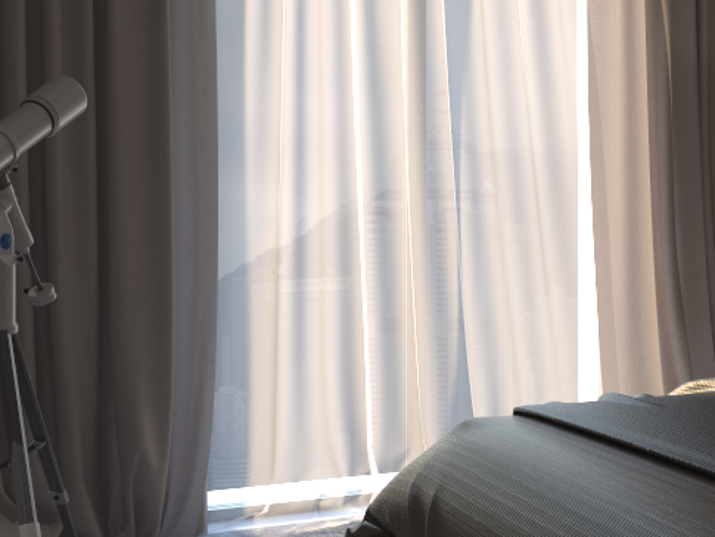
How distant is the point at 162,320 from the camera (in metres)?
3.99

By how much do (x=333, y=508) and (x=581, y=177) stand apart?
1.51 m

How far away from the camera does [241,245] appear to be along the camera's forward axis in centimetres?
427

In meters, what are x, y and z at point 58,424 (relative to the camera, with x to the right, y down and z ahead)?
(-0.87, 0.45, 3.89)

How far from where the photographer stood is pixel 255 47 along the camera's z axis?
427cm

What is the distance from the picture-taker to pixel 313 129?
433 cm

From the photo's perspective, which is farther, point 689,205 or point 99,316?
point 689,205

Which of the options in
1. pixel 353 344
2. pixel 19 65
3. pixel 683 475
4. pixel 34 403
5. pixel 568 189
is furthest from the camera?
pixel 568 189

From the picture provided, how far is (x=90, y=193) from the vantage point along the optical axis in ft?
13.0

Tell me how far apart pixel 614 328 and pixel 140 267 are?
6.05 feet

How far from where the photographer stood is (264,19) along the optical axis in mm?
4264

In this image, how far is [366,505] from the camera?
4429 mm

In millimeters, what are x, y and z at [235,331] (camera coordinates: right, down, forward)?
(-394, 201, 4270)

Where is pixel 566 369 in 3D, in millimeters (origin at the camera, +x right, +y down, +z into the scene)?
(783, 377, 4820)

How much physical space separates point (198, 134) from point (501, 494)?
2.06m

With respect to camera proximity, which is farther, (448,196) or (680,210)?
(680,210)

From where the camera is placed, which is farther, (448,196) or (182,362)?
(448,196)

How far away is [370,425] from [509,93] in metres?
1.29

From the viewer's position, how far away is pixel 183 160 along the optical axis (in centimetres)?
410

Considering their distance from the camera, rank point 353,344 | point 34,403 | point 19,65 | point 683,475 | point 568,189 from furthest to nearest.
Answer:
1. point 568,189
2. point 353,344
3. point 19,65
4. point 34,403
5. point 683,475

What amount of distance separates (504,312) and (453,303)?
0.23m

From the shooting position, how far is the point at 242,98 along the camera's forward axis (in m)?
4.26

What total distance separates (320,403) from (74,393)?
87 centimetres
